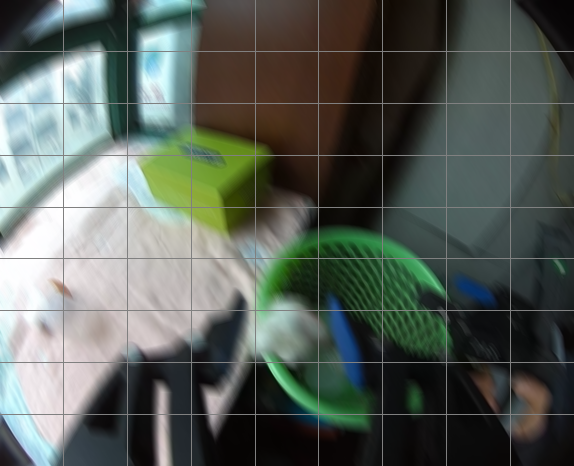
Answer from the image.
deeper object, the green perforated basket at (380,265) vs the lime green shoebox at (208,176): The green perforated basket.
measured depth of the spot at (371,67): 425 mm.
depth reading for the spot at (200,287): 273 mm.
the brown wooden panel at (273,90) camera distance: 302 mm.
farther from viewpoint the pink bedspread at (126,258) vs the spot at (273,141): The spot at (273,141).
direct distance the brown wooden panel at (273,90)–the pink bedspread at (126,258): 361 mm.
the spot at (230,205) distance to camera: 307 mm.
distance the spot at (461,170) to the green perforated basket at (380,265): 407 mm.
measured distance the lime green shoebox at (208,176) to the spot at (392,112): 535 mm.
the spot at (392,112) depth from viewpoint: 494 mm.
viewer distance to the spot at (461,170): 433 mm.
